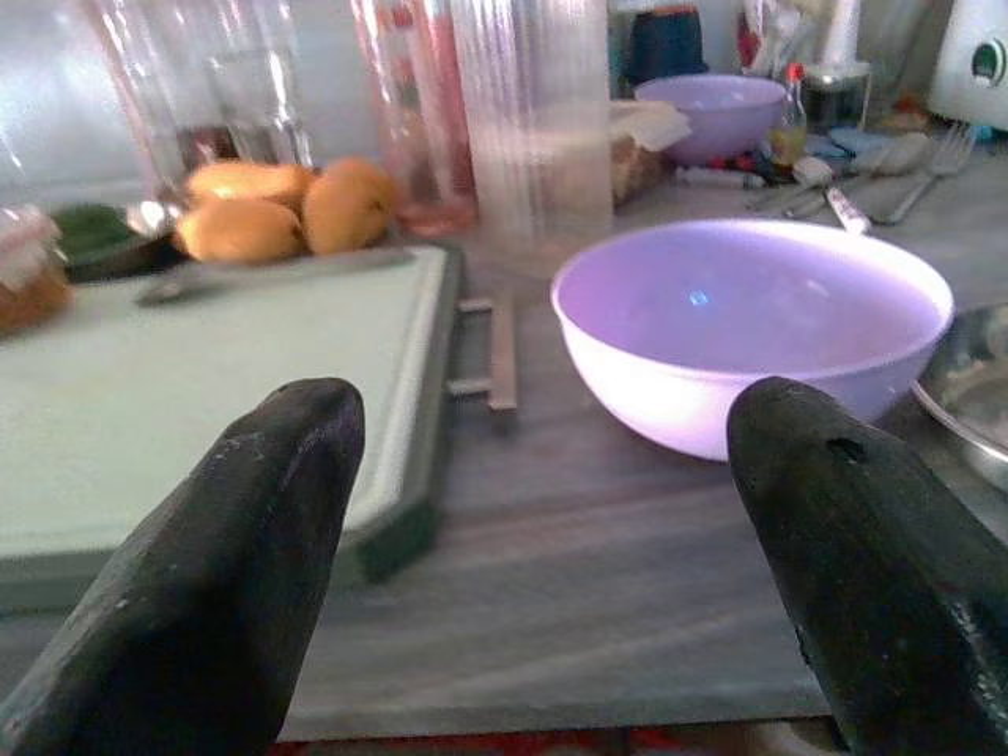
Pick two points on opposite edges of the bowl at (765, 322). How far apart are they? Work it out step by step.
Actual size ≈ 13.4 cm
Opposite edges: (579, 372), (939, 276)
Size in the image = sqrt((939 - 579)^2 + (372 - 276)^2) = 373 px
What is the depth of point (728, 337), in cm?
27.9
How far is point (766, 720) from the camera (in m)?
0.176
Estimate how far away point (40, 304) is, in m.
0.397
